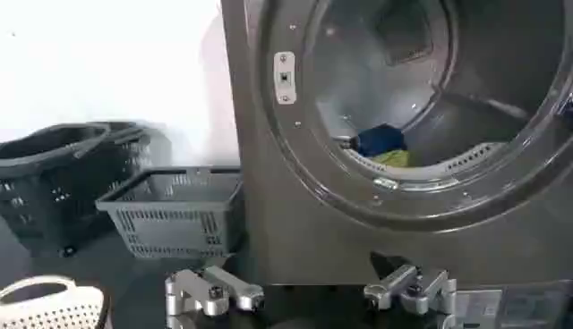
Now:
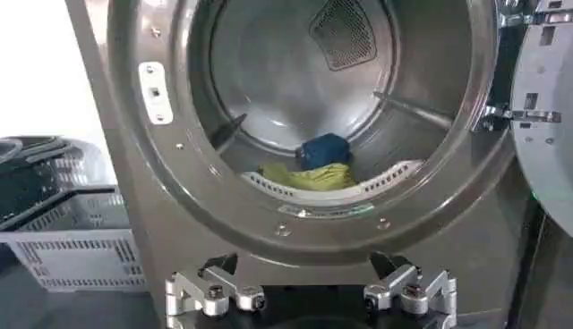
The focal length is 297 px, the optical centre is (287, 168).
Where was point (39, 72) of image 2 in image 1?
[121, 65]
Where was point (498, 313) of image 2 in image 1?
[566, 283]
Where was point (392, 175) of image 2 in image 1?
[474, 155]
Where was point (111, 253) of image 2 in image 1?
[197, 224]
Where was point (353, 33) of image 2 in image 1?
[412, 31]
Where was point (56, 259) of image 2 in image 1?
[148, 228]
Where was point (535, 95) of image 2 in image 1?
out of view
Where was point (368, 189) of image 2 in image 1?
[451, 166]
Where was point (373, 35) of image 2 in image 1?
[431, 32]
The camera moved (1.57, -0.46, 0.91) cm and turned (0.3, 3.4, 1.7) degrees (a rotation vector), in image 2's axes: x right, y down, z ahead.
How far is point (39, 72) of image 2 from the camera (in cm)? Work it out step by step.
In image 1: (121, 65)
Lens distortion: small
Corrected for the turn = (121, 65) rotated by (-0.3, -3.4, -1.7) degrees = (94, 68)
Parallax in x = 94 - 39 = 55 px
Pixels from centre = 94 - 287 = -193 px
Depth = (focal length · move right - pixels from centre · move ahead) / parallax = (297 · 1.57 - (-193) · 0.91) / 55 = (466.29 - (-175.63)) / 55 = 641.92 / 55 = 11.7 cm
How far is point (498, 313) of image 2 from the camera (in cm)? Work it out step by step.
In image 1: (566, 283)
Lens distortion: small
Corrected for the turn = (566, 283) rotated by (-0.3, -3.4, -1.7) degrees = (538, 271)
Parallax in y = 271 - 313 = -42 px
Pixels from centre = 271 - 168 = 103 px
Depth = (focal length · move down - pixels from centre · move ahead) / parallax = (297 · (-0.46) - 103 · 0.91) / (-42) = (-136.62 - 93.73) / (-42) = -230.35 / (-42) = 5.5 cm
